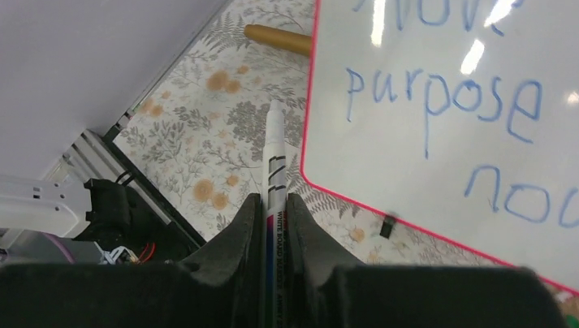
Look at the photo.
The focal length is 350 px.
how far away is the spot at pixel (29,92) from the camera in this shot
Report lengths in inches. It's 24.7 inches away.
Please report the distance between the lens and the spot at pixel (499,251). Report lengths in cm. It's roughly 39.8 centimetres from the lens.
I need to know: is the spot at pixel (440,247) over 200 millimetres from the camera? yep
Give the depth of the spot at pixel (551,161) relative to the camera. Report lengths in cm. Approximately 33.6 centimetres.
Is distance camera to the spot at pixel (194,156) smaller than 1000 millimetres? yep
